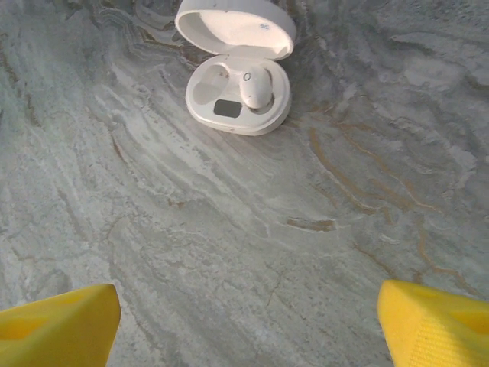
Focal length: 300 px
### Tell me the x, y and z of the small white rounded plastic earbud as seen from the camera, in cm, with x forward, y left, z up.
[14.5, -0.5, 5.0]

